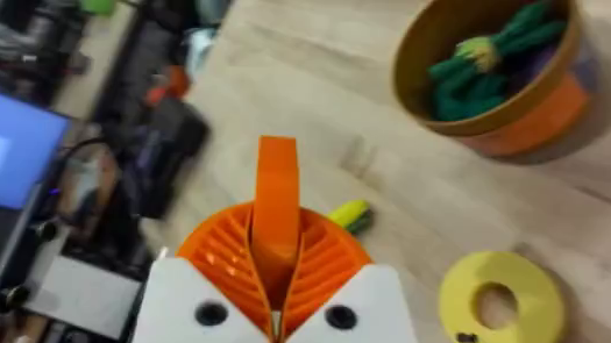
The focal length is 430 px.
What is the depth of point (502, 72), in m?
0.355
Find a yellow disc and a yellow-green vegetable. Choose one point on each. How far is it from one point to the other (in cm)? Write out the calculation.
Yellow disc: at (501, 305), depth ≈ 34.0 cm
Yellow-green vegetable: at (348, 215), depth ≈ 46.7 cm
Difference in the image plane ≈ 11.8 cm
Depth difference = 46.7 - 34.0 = 12.7 cm
Straight-line distance = √(difference in the image plane² + depth difference²) = √(11.8² + 12.7²) = 17.3 cm
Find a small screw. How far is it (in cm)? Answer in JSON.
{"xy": [464, 338], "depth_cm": 33.7}
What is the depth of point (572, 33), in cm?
28.0
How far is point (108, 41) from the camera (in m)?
2.384
